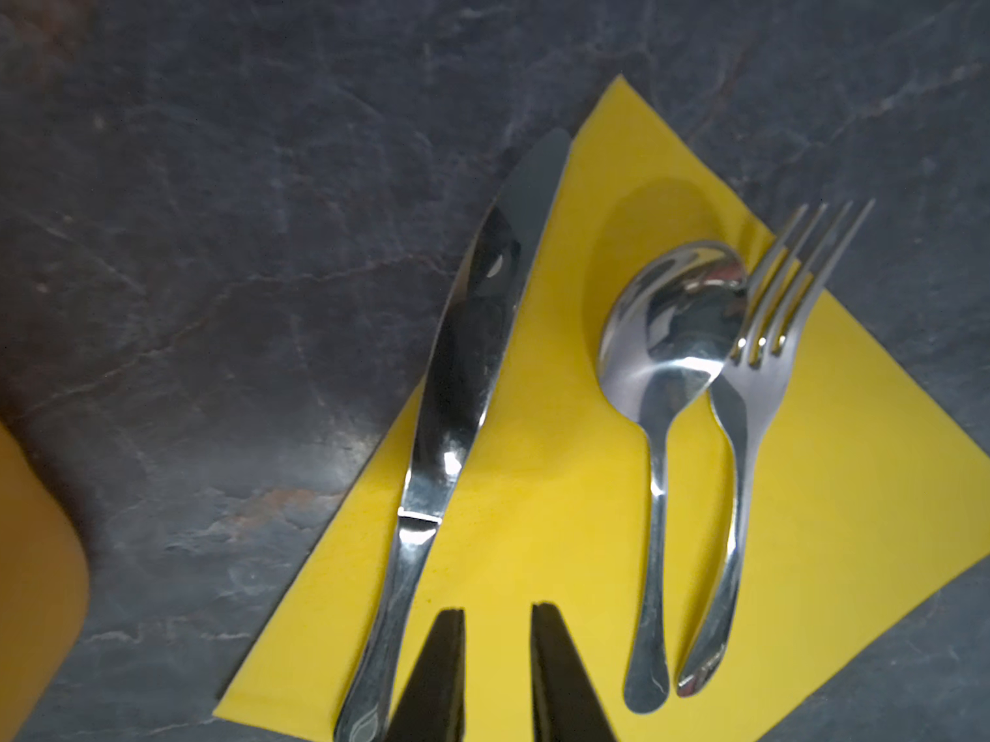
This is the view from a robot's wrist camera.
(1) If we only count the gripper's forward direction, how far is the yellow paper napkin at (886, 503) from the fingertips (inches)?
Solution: 1.9
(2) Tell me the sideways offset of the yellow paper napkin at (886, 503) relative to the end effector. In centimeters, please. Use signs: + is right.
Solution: 13.1
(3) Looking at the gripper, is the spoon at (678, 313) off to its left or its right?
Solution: right
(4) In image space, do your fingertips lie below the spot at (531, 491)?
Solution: yes
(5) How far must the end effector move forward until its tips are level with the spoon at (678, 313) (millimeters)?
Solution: 29
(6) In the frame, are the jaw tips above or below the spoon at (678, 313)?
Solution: below
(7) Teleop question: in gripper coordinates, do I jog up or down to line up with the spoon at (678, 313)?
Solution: up
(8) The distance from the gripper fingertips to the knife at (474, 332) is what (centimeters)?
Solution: 6.3
